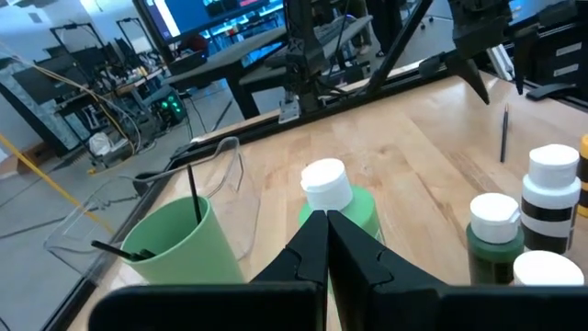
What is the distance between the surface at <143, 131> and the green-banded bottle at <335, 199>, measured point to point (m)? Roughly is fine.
4.4
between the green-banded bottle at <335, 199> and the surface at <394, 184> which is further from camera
surface at <394, 184>
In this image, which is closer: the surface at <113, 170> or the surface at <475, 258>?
surface at <475, 258>
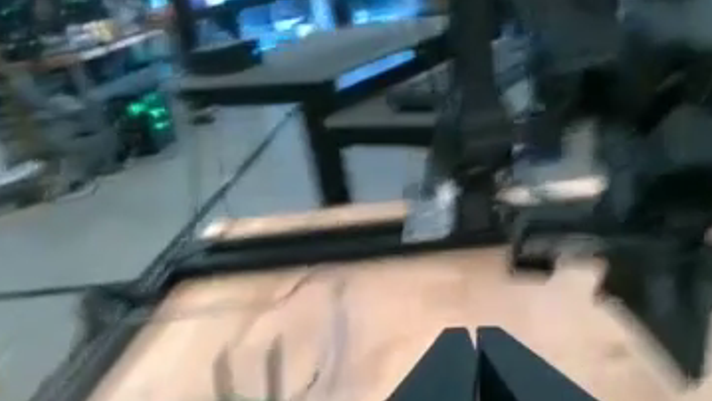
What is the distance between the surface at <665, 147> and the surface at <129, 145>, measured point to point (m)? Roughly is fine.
4.7
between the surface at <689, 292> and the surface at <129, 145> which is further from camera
surface at <129, 145>
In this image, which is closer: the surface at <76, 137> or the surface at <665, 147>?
surface at <665, 147>
